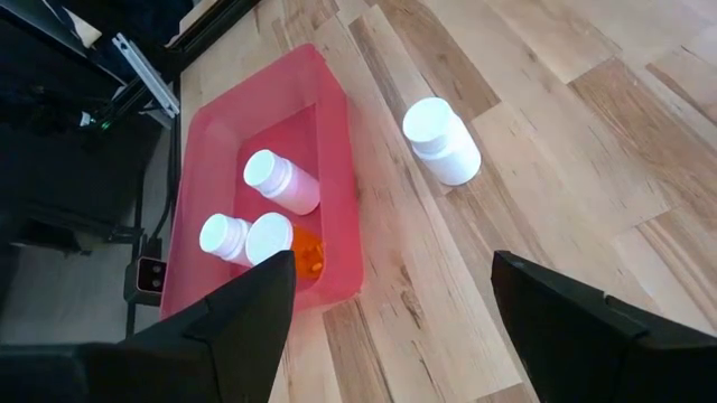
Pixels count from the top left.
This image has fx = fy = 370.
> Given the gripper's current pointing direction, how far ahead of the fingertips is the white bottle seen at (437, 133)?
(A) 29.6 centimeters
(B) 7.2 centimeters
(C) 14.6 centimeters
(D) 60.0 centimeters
(C)
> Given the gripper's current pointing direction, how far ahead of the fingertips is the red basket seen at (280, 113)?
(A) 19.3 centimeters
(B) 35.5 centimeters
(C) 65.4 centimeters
(B)
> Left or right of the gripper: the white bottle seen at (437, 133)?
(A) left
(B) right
(B)
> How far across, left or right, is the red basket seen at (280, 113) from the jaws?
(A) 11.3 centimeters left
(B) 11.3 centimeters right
(A)
